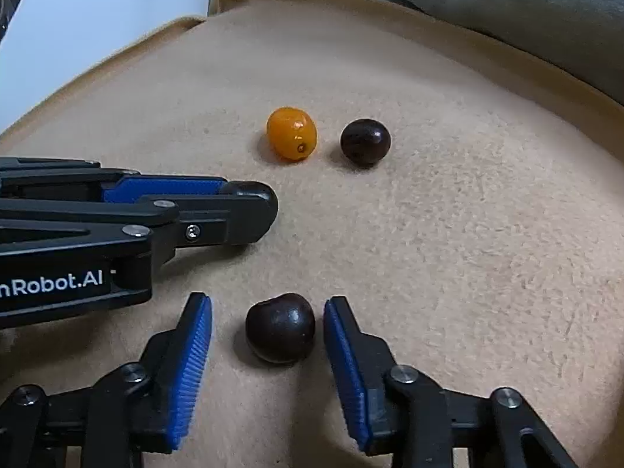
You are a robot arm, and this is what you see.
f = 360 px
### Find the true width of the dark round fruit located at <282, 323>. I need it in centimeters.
2.3 centimeters

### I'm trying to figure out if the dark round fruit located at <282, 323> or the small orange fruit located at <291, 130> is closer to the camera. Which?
The dark round fruit

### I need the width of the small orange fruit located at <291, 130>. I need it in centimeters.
2.4 centimeters

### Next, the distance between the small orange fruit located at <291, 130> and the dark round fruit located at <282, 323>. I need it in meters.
0.093 meters

